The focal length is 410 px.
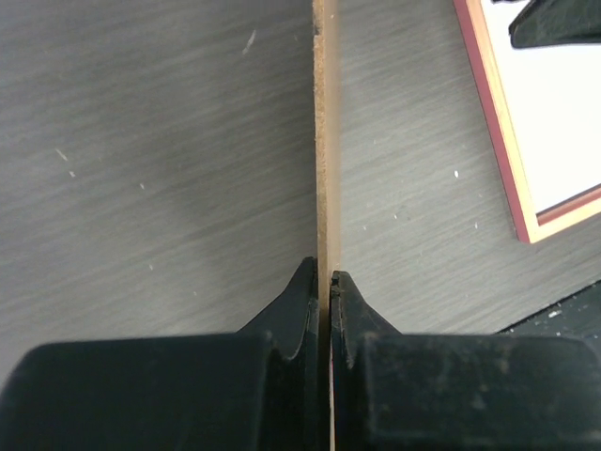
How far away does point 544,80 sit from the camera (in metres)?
0.41

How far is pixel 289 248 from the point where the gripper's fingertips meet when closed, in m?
0.25

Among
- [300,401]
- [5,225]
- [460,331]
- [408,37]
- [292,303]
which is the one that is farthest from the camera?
[460,331]

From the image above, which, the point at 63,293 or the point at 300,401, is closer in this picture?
the point at 300,401

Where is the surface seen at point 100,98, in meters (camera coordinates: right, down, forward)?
(-0.168, -0.107, 0.357)

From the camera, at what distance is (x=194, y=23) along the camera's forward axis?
36.0 cm

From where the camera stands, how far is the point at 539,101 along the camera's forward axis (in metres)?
0.42

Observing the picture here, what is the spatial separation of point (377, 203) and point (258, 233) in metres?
0.12

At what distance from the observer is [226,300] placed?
39.5cm

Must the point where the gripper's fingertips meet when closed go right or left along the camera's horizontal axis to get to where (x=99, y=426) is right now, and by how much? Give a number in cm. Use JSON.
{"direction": "left", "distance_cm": 2.6}

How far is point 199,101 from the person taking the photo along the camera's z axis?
369 millimetres

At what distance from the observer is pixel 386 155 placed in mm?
400

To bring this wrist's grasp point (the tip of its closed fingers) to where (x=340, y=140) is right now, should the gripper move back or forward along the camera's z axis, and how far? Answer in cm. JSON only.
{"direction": "forward", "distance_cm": 24.2}

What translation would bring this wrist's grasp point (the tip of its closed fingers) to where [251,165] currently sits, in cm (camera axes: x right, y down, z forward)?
(-5.6, -7.4, 23.4)

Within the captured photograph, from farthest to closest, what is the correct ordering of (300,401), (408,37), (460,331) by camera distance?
(460,331), (408,37), (300,401)

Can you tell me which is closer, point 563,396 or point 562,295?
point 563,396

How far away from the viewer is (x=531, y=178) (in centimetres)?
42.5

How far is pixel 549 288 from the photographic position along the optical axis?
0.45 metres

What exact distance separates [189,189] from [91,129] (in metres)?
0.09

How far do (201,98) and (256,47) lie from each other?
0.222 ft

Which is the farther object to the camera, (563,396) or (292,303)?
(292,303)

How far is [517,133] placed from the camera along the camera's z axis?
41.6 centimetres

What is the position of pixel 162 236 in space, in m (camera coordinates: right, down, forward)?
(-0.123, 0.010, 0.379)

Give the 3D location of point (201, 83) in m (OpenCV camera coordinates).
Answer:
(-0.086, -0.126, 0.367)

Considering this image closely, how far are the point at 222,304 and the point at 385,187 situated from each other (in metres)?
0.20

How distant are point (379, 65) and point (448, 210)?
16.4cm

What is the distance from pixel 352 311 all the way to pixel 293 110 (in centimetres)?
31.2
